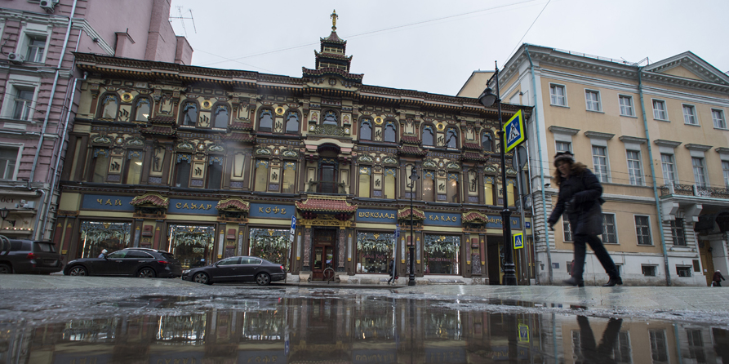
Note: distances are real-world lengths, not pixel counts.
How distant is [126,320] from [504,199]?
31.5 ft

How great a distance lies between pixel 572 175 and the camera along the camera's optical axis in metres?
4.53

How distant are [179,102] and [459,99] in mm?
17752

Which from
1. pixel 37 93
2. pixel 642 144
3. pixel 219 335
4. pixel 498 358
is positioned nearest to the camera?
pixel 498 358

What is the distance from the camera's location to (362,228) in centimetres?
2249

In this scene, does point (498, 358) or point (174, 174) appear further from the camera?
point (174, 174)

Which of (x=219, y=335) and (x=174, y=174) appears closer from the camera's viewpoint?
(x=219, y=335)

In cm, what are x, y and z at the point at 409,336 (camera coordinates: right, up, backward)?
(32, -110, -264)

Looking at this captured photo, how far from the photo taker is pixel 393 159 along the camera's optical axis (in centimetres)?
2381

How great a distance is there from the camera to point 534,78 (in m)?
24.9

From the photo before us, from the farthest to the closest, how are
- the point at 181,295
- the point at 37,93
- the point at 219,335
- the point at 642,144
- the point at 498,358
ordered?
the point at 642,144 > the point at 37,93 > the point at 181,295 > the point at 219,335 > the point at 498,358

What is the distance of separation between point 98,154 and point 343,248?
14789 millimetres

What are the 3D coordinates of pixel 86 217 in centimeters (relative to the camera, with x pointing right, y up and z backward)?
(-1486, -190, -2044)

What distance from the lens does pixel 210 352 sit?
2042 mm

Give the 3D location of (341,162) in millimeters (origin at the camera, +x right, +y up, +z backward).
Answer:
(-1385, 1189, -23093)

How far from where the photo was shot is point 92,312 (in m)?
3.60

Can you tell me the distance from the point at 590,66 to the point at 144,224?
3016 cm

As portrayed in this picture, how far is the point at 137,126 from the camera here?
71.9 feet

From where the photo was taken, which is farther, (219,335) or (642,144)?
(642,144)

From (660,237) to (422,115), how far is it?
1737 cm

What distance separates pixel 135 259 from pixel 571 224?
16402mm

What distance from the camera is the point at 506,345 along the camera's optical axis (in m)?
2.23

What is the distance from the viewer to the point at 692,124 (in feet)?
88.2
